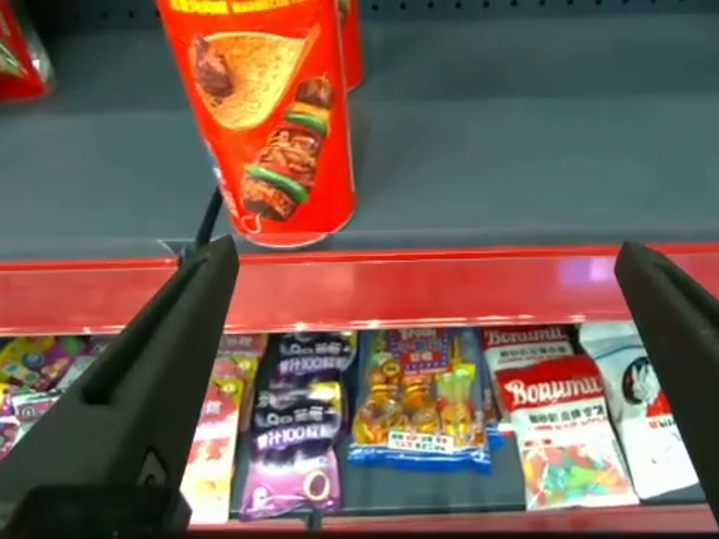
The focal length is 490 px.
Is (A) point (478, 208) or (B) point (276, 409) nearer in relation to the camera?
(A) point (478, 208)

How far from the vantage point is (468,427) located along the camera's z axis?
564 millimetres

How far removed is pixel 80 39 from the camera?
449 mm

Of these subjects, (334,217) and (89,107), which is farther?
(89,107)

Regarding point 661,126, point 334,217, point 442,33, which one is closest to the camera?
point 334,217

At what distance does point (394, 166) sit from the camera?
0.28m

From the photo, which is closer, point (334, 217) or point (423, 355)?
point (334, 217)

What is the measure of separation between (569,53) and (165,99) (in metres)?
0.31

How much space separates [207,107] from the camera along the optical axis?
195mm

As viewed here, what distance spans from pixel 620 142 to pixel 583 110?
0.141 feet

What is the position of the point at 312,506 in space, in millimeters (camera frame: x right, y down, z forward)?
(-51, 261, 540)

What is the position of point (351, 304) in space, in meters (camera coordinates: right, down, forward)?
(-0.003, 0.017, 0.241)

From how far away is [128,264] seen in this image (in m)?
0.25

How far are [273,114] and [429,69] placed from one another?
0.22 meters

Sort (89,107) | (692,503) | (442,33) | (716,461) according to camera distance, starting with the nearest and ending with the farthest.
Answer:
1. (716,461)
2. (89,107)
3. (442,33)
4. (692,503)

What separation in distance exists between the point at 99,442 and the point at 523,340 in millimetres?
645

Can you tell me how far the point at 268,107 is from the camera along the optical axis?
0.618 feet

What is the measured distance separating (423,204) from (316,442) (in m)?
0.41

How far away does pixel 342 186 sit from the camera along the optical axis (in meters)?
0.23

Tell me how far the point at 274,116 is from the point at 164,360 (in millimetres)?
126

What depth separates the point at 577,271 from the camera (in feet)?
0.75

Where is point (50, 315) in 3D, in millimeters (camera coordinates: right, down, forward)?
(-156, 23, 260)

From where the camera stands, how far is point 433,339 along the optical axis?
64.2cm
